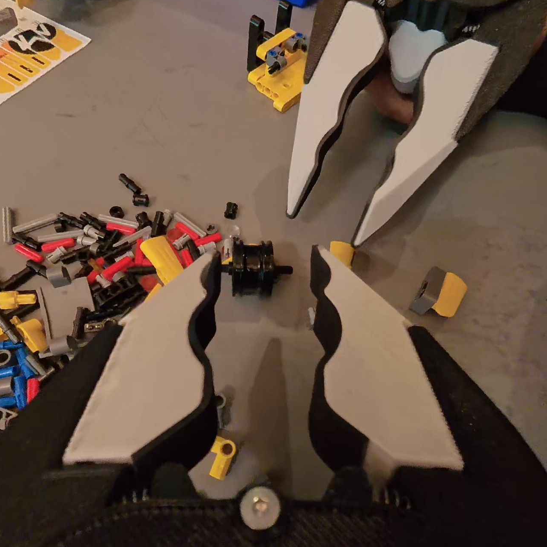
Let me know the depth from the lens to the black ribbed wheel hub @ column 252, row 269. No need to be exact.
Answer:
0.17 m
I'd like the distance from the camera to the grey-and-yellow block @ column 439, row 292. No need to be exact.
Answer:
0.20 m
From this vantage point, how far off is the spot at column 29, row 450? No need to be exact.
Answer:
0.06 m
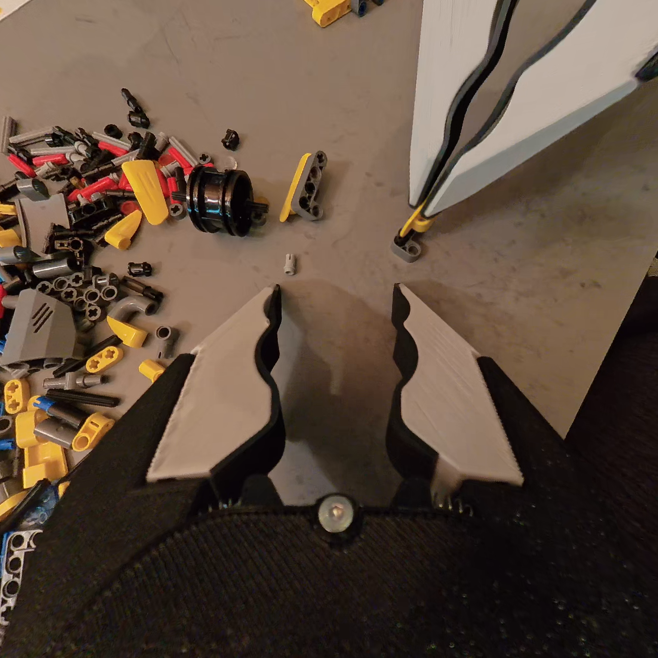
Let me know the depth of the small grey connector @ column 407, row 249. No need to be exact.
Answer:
0.15 m
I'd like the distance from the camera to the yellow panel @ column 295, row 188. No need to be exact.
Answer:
0.16 m
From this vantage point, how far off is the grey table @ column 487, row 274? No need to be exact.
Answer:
0.15 m
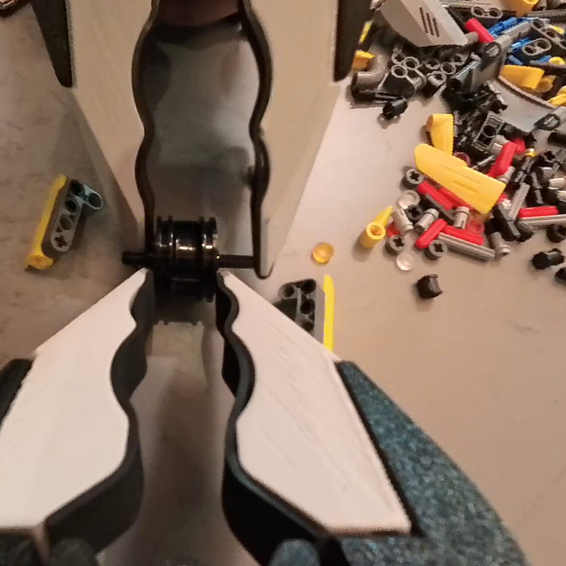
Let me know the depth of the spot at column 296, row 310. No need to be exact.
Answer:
0.16 m
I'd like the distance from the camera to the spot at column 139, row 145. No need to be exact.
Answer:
0.13 m
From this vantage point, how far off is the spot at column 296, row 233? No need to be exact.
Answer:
0.19 m
